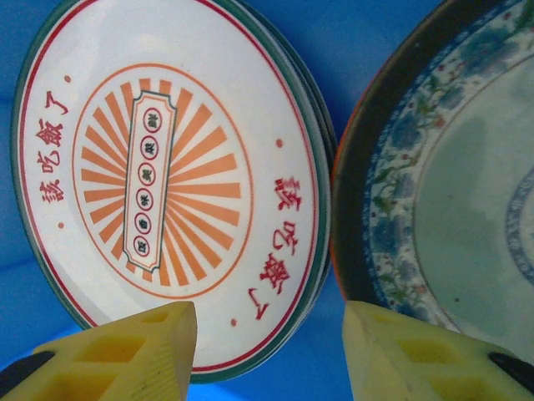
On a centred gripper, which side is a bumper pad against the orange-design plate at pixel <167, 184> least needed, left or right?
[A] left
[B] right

B

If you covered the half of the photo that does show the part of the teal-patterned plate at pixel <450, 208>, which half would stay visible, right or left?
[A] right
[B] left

B

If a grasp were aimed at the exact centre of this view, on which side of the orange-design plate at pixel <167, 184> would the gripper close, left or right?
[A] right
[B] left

A

